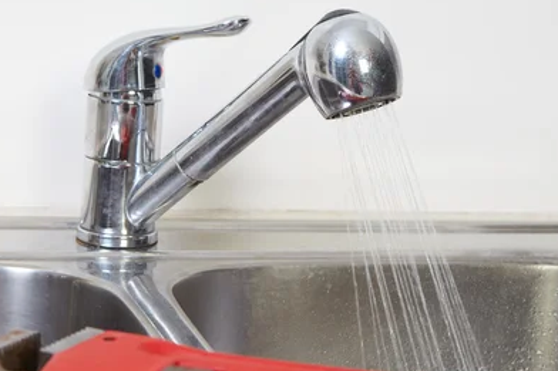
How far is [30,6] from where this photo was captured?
3.02ft

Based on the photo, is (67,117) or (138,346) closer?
(138,346)

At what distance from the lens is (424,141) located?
100 cm

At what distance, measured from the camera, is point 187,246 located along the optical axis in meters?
0.86

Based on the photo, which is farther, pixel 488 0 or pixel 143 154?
pixel 488 0

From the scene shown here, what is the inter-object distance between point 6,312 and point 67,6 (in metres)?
0.30

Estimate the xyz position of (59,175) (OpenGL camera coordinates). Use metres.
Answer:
(-0.20, 0.01, -0.95)

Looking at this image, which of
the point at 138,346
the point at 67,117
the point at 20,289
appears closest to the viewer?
the point at 138,346

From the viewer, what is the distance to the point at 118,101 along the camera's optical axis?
79cm

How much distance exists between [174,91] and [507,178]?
34 centimetres

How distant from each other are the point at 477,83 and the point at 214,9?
27cm

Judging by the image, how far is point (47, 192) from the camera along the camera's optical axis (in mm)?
947

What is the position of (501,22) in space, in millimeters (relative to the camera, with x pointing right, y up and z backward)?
(219, 161, -1007)

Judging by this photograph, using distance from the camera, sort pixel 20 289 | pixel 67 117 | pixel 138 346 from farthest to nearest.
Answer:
pixel 67 117
pixel 20 289
pixel 138 346

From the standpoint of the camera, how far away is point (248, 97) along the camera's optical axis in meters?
0.74

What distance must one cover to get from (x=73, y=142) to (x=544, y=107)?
463 mm

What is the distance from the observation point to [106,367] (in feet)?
1.41

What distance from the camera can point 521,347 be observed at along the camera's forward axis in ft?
2.81

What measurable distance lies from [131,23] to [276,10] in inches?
5.4

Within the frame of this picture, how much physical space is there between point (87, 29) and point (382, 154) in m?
0.29

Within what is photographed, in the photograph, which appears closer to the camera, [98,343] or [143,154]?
[98,343]

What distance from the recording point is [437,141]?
1.01 m

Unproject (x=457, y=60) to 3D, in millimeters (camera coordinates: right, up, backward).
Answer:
(174, 122, -1002)
